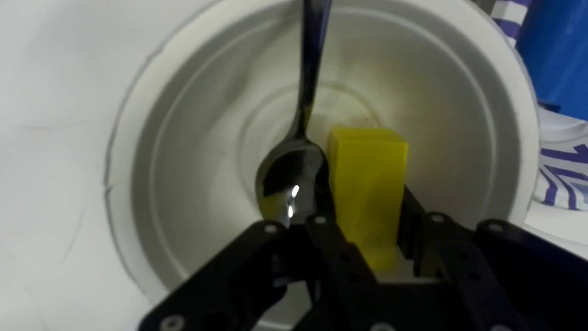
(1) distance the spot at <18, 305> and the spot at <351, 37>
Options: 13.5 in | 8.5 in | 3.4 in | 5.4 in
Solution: 8.5 in
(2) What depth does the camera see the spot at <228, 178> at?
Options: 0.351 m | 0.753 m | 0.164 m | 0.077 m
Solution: 0.164 m
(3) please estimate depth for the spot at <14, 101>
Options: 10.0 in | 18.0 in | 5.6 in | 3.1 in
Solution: 5.6 in
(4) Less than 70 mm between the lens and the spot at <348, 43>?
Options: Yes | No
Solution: No
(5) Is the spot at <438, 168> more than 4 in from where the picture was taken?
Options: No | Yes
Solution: Yes
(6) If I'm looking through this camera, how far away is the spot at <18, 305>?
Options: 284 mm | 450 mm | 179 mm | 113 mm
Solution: 179 mm
